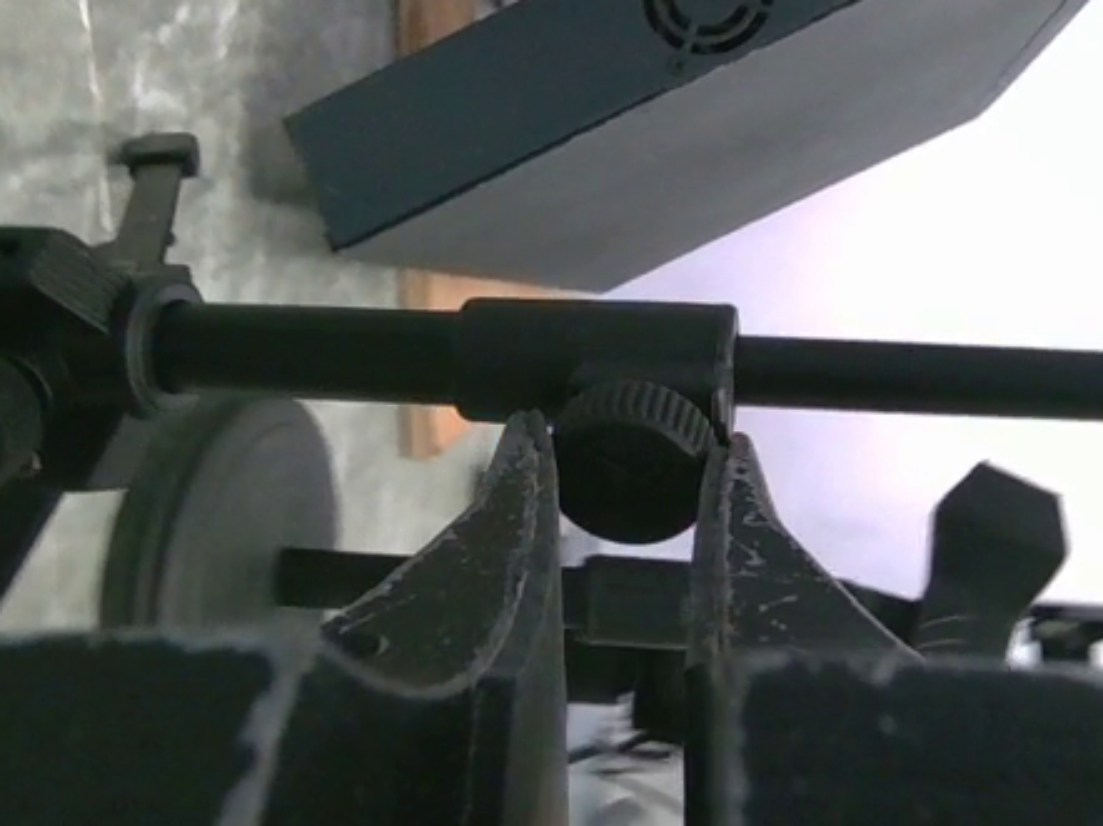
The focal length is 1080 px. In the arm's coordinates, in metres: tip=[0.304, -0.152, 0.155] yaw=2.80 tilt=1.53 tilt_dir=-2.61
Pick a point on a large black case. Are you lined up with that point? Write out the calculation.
Large black case: at (819, 23)
Going straight down, the gripper lands at: (114, 433)
Error right in the image ≈ 0.154 m
Error up in the image ≈ 0.098 m
Image right, in the arm's axes = (cos(yaw), sin(yaw)) = (cos(2.80), sin(2.80)) = (-0.942, 0.335)
Image up, in the arm's axes = (-sin(yaw), cos(yaw)) = (-0.335, -0.942)
Move = error right × image right + error up × image up = 0.154 × (-0.942, 0.335) + 0.098 × (-0.335, -0.942) = (-0.178, -0.041) m
New position = tip + move = (0.304, -0.152) + (-0.178, -0.041) = (0.126, -0.193) m
Length of the move = √((-0.178)² + (-0.041)²) = 0.183 m
Lined up (within 0.02 m)? 0.183 ≥ 0.02, so no
